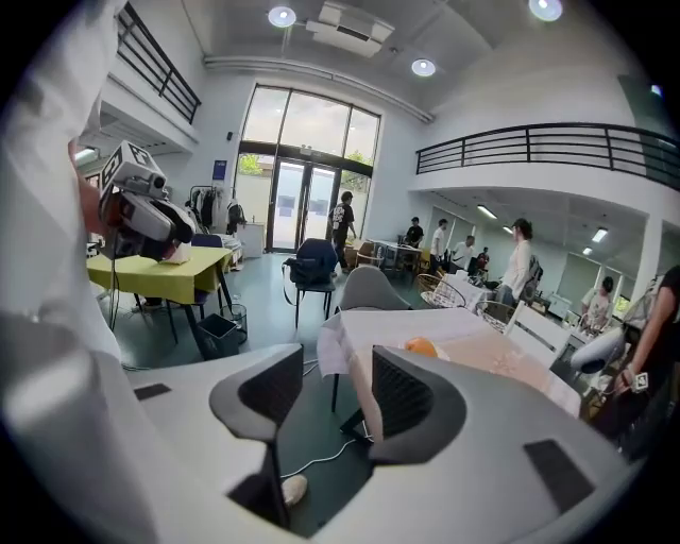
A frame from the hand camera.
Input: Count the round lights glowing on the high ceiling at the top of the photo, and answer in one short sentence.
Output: There are three round lights on the high ceiling.
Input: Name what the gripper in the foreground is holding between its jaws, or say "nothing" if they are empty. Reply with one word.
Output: Nothing
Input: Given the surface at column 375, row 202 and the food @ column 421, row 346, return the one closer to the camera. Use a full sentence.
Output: Between the surface at column 375, row 202 and the food @ column 421, row 346, the one more in the foreground is the food @ column 421, row 346.
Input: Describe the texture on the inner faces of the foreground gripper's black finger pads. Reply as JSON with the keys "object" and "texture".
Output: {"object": "gripper finger pads", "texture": "ridged"}
